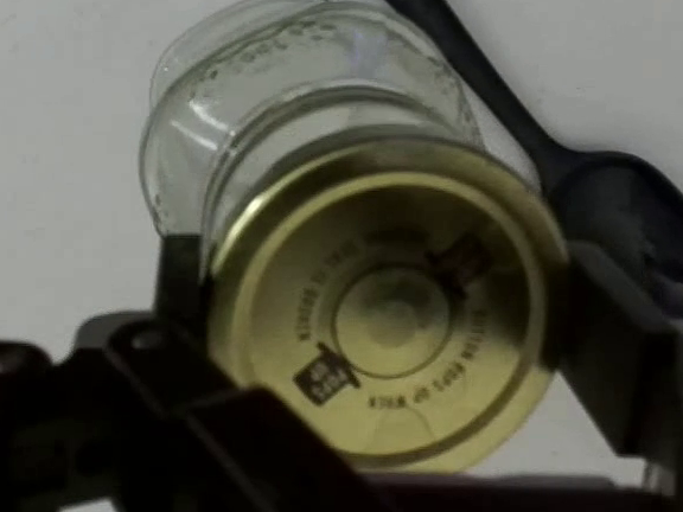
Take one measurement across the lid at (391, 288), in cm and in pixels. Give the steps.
Actual size ≈ 6.3 cm
Opposite edges: (258, 193), (540, 395)
Size in pixels = √((540 - 258)² + (395 - 193)²) = 347 px
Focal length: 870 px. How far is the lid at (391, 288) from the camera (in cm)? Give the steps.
Depth = focal length × actual size / size in pixels = 870 × 6.3 / 347 = 15.8 cm
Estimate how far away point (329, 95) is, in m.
0.181
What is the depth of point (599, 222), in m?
0.336
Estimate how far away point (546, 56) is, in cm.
34.1
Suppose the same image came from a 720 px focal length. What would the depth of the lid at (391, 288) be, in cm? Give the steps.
Depth = focal length × actual size / size in pixels = 720 × 6.3 / 347 = 13.1 cm
